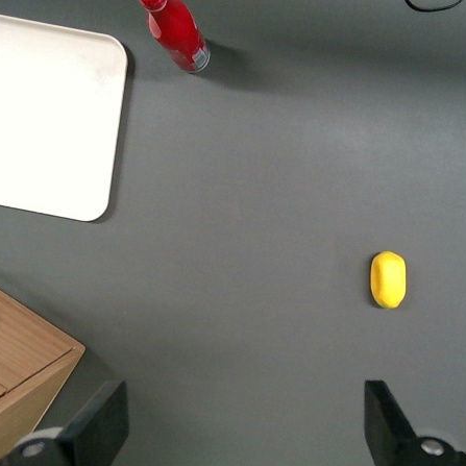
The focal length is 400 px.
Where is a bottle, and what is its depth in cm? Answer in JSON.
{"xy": [176, 33], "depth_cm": 45.3}
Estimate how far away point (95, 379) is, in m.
0.623
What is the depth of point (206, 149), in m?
0.579
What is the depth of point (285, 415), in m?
0.624
